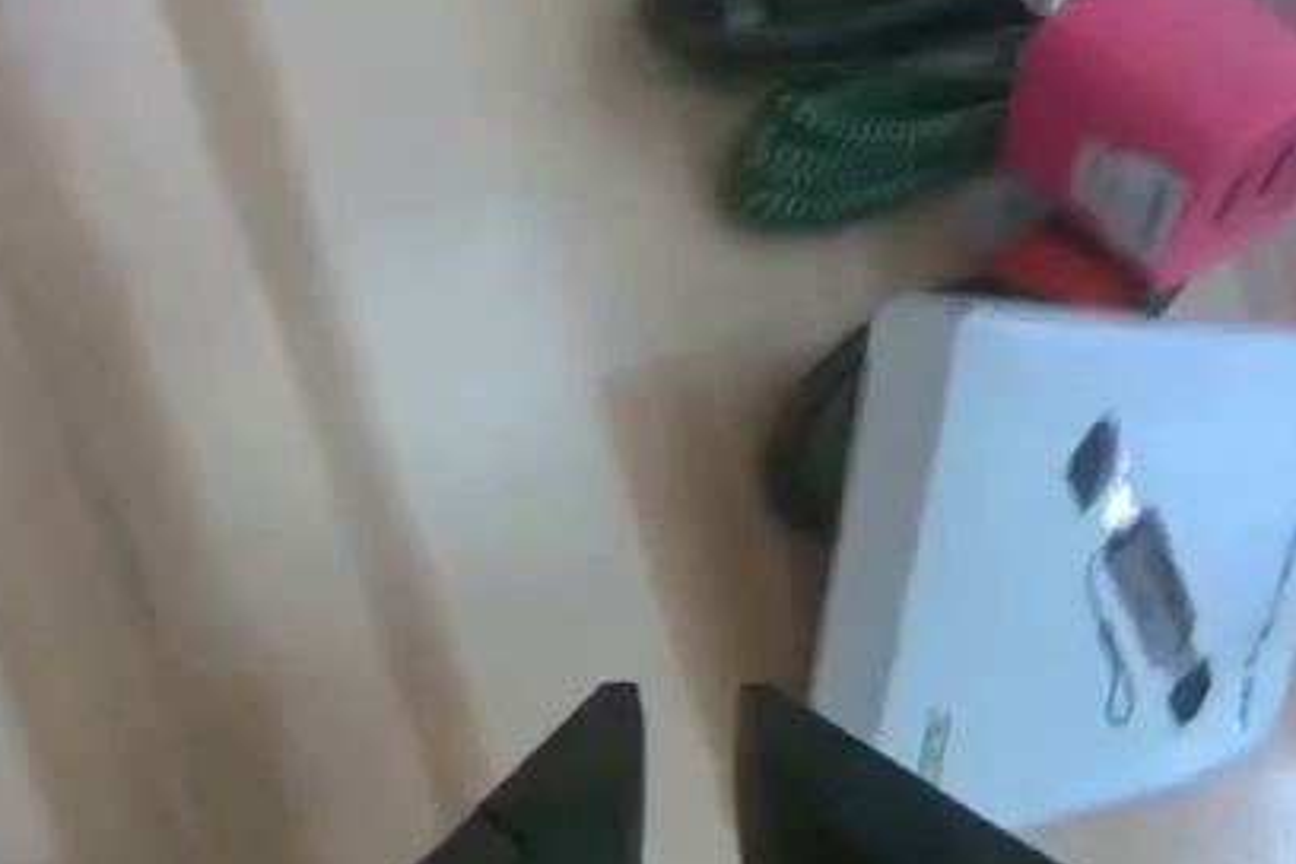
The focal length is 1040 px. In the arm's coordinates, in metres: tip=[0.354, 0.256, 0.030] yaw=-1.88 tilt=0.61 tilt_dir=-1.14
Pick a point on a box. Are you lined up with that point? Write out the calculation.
Box: pixel (1097, 554)
Where the gripper would land, going straight down: (529, 682)
Offset right in the picture ≈ 0.080 m
Offset up in the picture ≈ 0.019 m
Picture right, in the arm's axes = (cos(yaw), sin(yaw)) = (cos(-1.88), sin(-1.88)) = (-0.304, -0.953)
Picture up, in the arm's axes = (-sin(yaw), cos(yaw)) = (0.953, -0.304)
Move = offset right × picture right + offset up × picture up = 0.080 × (-0.304, -0.953) + 0.019 × (0.953, -0.304) = (-0.006, -0.082) m
Target = tip + move = (0.354, 0.256) + (-0.006, -0.082) = (0.348, 0.174) m
Length of the move = √((-0.006)² + (-0.082)²) = 0.082 m
Lined up (within 0.02 m)? 0.082 ≥ 0.02, so no
